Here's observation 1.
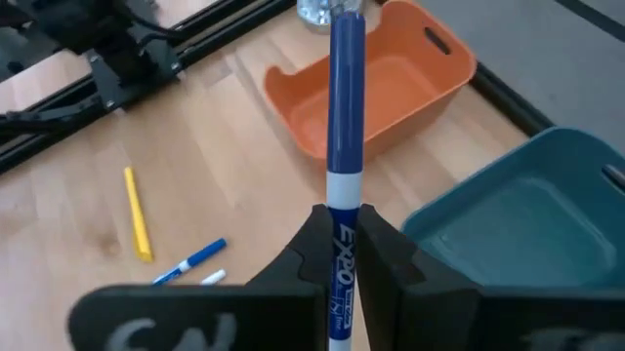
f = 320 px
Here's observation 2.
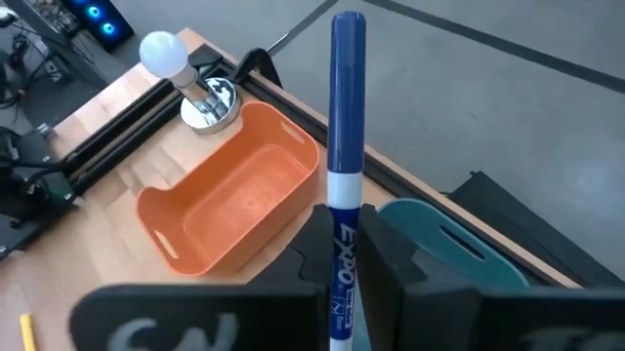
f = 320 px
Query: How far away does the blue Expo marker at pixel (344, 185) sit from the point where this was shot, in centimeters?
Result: It's about 10 cm away.
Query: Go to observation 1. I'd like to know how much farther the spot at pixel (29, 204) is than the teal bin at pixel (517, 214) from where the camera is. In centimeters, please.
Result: Something like 11 cm.
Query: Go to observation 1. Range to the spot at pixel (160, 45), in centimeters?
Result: Roughly 48 cm from the viewpoint.
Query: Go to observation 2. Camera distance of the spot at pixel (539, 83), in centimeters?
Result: It's 145 cm away.
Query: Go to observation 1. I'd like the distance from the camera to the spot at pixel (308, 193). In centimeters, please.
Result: Somewhere near 38 cm.
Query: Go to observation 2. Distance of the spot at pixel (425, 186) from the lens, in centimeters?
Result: 39 cm, roughly.
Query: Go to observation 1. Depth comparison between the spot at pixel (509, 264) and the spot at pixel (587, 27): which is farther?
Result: Looks like the spot at pixel (587, 27).
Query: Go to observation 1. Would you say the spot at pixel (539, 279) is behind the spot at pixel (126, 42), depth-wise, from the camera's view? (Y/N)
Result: N
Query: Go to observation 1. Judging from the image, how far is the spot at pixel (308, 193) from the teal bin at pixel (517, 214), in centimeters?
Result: Best guess: 23 cm.
